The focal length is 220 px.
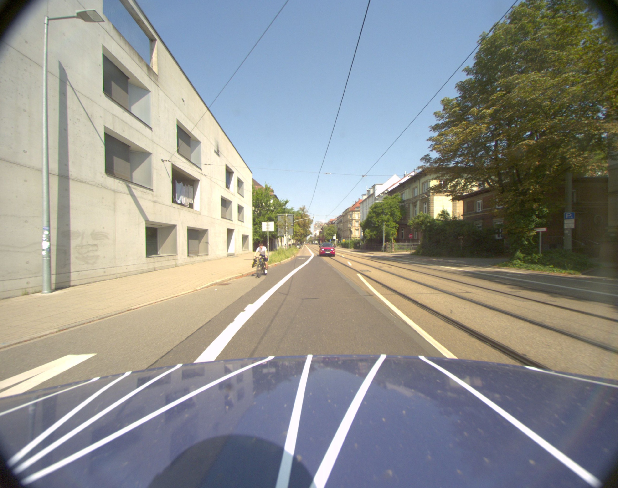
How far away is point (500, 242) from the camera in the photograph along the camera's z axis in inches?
821

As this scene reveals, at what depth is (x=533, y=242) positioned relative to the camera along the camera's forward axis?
43.6 feet

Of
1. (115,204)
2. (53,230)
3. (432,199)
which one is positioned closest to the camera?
(53,230)

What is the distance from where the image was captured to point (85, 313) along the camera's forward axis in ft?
18.4

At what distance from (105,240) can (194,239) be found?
24.9 ft

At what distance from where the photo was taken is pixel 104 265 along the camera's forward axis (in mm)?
8854

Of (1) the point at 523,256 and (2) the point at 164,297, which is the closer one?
(2) the point at 164,297

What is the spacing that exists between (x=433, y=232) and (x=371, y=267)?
48.2 feet

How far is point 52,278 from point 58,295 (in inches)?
24.9

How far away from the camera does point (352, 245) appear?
211 ft

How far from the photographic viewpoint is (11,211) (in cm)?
609

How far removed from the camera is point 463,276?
32.5 ft

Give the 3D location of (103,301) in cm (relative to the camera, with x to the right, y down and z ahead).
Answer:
(-626, 165, 658)

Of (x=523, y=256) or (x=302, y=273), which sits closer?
(x=302, y=273)

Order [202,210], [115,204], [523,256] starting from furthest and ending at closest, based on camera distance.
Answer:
[202,210] → [523,256] → [115,204]

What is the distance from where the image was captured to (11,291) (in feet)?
19.9

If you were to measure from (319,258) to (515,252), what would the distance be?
46.7 feet

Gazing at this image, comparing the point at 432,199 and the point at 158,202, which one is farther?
the point at 432,199

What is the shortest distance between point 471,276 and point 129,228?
629 inches

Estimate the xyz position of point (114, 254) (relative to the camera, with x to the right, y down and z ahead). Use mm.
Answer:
(-8435, 342, 9352)

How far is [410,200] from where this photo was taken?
40.5 metres

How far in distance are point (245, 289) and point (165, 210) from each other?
26.8ft

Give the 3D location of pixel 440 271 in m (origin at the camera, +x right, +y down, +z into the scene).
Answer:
(7.06, 1.35, 11.79)
